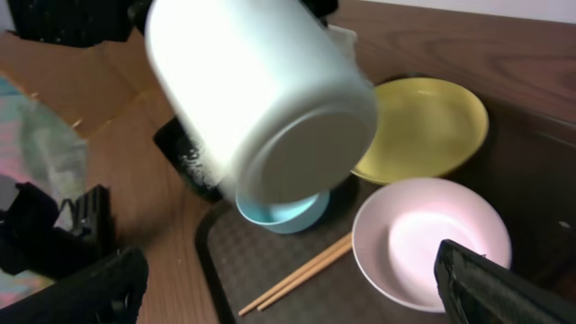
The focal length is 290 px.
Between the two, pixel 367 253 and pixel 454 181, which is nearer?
pixel 367 253

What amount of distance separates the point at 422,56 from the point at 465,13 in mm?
128

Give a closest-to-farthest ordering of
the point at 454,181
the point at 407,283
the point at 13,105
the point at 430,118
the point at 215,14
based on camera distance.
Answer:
the point at 215,14 → the point at 407,283 → the point at 454,181 → the point at 430,118 → the point at 13,105

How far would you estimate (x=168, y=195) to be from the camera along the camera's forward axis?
20.28 inches

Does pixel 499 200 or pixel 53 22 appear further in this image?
pixel 499 200

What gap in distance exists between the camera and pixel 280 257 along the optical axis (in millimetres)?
341

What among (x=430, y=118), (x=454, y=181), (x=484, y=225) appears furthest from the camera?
(x=430, y=118)

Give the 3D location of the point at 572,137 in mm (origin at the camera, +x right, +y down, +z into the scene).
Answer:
(293, -24, 295)

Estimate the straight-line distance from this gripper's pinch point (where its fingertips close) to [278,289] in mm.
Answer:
244

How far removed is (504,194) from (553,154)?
0.069m

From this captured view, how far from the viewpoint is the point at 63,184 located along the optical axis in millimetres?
891

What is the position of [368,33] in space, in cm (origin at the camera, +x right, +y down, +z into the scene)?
(17.5, -26.6, 61.1)

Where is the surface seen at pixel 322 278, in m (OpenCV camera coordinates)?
(0.039, 0.123, 0.305)

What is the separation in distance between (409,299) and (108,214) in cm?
53.3

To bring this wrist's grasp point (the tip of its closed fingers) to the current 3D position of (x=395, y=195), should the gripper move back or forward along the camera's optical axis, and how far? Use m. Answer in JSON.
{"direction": "forward", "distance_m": 0.191}

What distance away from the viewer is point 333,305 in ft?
0.931

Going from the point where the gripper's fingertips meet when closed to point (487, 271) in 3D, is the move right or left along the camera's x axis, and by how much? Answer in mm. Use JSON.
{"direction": "right", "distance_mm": 51}

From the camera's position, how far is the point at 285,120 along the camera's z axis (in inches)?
3.41

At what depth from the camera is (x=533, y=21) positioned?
436 mm

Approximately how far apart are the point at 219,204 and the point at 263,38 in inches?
14.13

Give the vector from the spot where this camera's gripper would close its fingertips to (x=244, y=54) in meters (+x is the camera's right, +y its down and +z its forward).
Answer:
(-0.013, -0.069, 0.000)

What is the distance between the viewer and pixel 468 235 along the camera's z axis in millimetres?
255

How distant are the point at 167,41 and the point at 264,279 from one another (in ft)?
0.941

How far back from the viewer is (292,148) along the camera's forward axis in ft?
0.313

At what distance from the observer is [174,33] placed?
0.108 meters

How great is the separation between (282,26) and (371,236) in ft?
0.770

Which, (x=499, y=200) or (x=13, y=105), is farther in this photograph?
(x=13, y=105)
